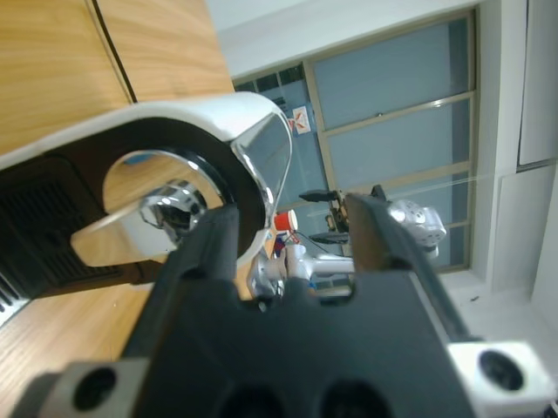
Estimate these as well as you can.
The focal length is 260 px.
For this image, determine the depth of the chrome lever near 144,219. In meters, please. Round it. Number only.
0.11

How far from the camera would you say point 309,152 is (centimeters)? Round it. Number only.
231

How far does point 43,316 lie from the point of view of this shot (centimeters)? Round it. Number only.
21

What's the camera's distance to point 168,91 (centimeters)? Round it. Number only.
47

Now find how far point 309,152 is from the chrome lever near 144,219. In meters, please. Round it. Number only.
2.31

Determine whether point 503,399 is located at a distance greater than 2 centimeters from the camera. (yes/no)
yes

